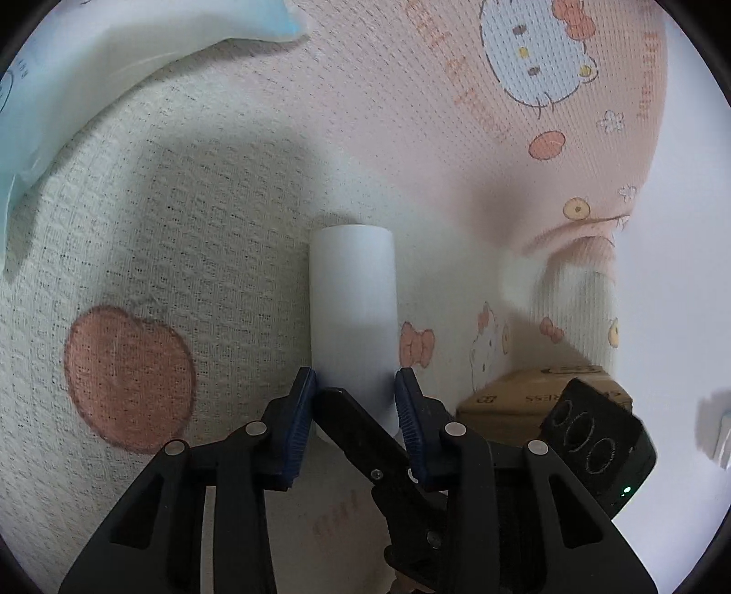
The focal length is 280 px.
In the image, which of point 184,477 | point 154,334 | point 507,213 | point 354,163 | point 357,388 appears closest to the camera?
point 184,477

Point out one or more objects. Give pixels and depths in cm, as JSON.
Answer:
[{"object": "white roll", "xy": [352, 301], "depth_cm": 12.2}]

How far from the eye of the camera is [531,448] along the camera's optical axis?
6.7 cm

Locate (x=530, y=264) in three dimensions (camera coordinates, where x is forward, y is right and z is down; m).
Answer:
(0.481, 0.333, -0.079)

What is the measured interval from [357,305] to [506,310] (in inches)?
14.76

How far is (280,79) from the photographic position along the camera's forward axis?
12.1 cm

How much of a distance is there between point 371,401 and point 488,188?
1.045 feet

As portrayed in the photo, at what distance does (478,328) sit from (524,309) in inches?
9.40

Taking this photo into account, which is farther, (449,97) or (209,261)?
(449,97)

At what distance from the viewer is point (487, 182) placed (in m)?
0.31

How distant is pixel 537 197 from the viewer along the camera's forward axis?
1.182 ft

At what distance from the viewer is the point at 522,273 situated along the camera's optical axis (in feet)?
1.56

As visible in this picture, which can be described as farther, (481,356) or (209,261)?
(481,356)

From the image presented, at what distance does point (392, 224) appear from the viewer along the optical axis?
206mm

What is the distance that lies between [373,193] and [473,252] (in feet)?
0.61

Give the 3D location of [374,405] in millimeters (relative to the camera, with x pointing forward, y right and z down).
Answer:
(120, 5, 45)

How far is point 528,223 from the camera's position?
417 mm

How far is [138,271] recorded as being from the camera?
0.08m
